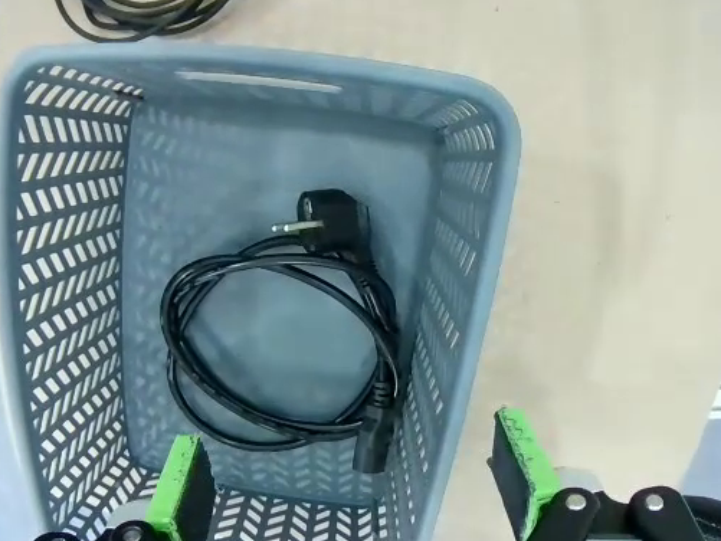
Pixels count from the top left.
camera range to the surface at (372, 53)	294 mm
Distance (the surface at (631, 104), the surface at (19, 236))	362 mm
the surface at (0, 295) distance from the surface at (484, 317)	220 mm
